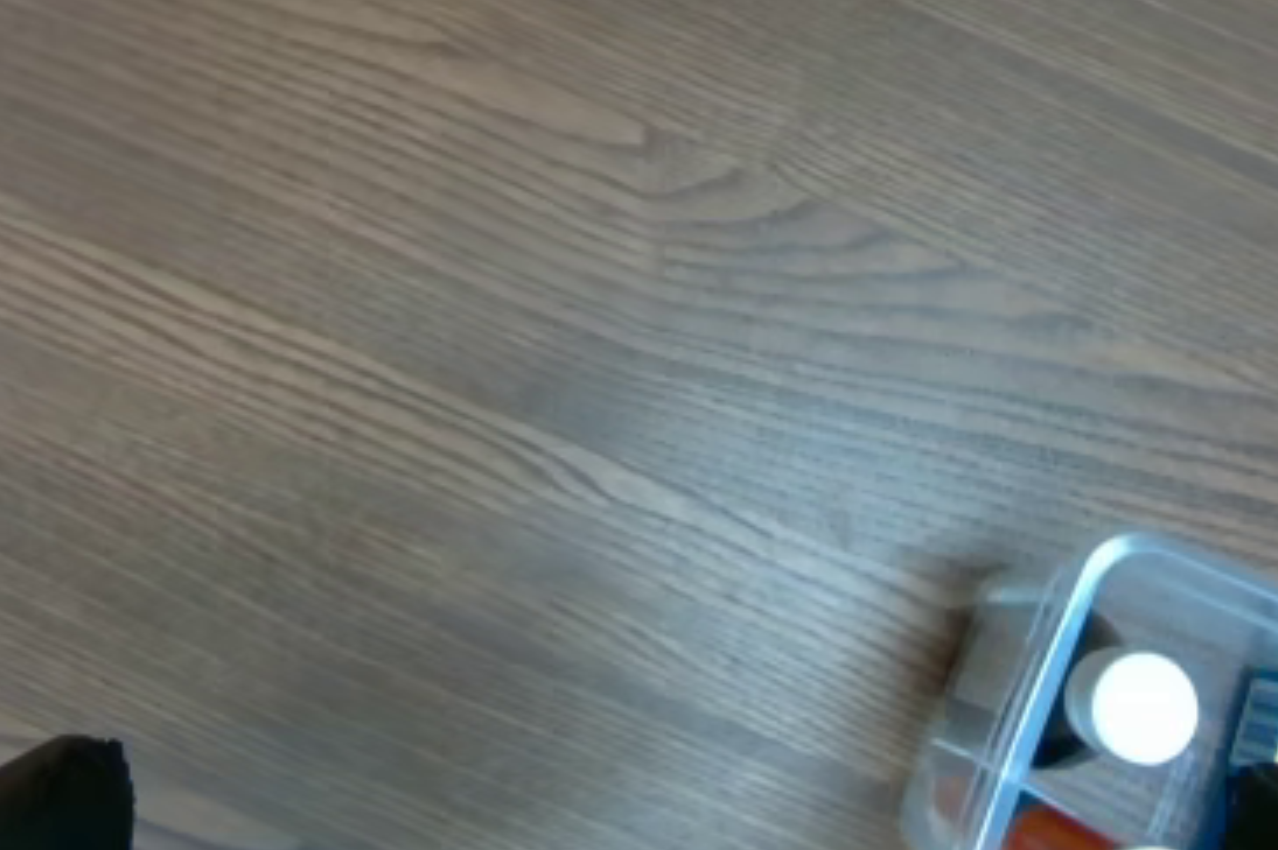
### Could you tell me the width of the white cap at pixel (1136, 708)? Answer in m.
about 0.034 metres

